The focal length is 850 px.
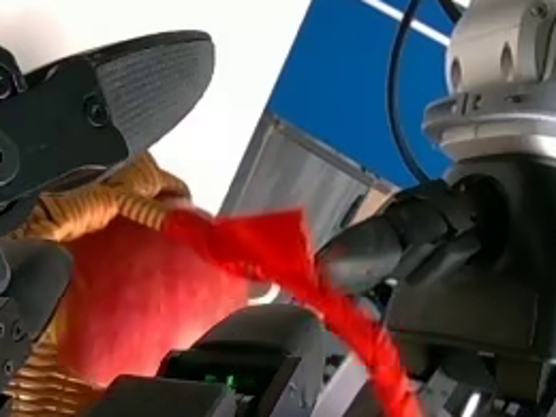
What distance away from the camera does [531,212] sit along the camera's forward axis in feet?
1.048

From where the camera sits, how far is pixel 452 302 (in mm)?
330

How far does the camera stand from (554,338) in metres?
0.303

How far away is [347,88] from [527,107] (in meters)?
0.684

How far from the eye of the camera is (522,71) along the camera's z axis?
338 mm

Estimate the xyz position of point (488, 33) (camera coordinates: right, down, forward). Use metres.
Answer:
(0.082, -0.068, 0.356)

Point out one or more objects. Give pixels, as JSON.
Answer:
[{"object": "apple", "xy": [150, 300]}]

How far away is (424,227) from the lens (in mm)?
309

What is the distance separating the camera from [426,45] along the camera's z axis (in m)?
1.013

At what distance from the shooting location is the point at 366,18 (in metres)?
0.978

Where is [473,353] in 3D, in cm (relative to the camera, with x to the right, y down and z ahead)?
(7.2, 5.4, 31.9)

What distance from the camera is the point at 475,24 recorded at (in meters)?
0.363
